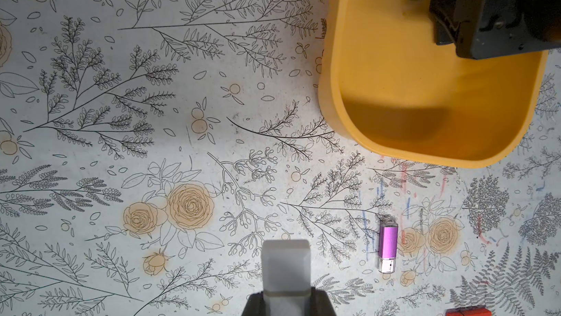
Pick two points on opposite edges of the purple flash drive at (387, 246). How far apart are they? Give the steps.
Actual size ≈ 5.1 cm
Edge pixels: (385, 273), (390, 221)
Size in the image = √((390 - 385)² + (273 - 221)²) = 52 px
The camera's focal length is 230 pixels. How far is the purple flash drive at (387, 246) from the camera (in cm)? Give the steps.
Distance = focal length × actual size / size in the image = 230 × 5.1 / 52 = 22.6 cm
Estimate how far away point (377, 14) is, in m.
0.205
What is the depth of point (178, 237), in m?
0.201
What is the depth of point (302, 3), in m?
0.196
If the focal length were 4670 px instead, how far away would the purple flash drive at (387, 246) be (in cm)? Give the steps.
Distance = focal length × actual size / size in the image = 4670 × 5.1 / 52 = 458.0 cm
